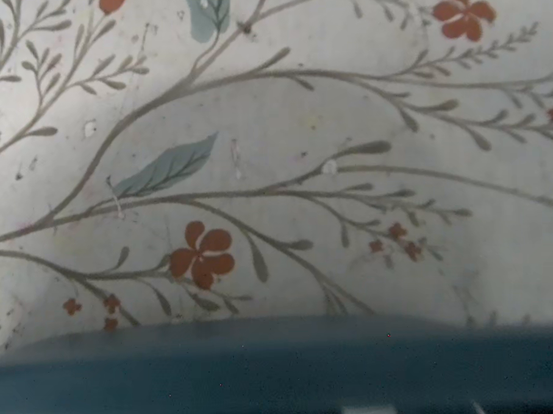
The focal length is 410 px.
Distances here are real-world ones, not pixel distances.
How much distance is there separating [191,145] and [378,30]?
5.7 centimetres

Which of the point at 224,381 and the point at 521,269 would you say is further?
the point at 521,269

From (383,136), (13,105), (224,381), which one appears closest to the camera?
(224,381)

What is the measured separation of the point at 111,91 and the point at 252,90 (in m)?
0.037

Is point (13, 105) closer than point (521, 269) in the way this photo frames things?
Yes

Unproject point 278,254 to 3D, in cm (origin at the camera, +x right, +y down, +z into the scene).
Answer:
(-0.1, 1.1, 10.8)

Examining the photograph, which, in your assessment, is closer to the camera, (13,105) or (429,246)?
(13,105)

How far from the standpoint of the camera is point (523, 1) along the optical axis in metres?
0.125

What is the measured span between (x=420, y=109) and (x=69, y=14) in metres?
0.095

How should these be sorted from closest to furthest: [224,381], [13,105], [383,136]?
[224,381] < [13,105] < [383,136]

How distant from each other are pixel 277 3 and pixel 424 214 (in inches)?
2.49

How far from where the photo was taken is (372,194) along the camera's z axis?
114 mm

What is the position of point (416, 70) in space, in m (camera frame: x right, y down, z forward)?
(0.034, -0.034, 0.118)

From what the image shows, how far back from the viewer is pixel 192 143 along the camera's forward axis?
0.340 ft

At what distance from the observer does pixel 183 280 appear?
0.102 meters

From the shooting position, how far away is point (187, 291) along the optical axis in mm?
102

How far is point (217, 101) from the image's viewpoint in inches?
4.15

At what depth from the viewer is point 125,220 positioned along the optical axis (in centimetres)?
9.9

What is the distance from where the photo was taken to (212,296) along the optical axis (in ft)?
0.340

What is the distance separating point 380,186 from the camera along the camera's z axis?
11.4 cm

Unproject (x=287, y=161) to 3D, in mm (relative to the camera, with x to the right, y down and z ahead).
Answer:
(2, -11, 109)

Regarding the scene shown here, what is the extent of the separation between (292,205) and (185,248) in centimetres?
2.9
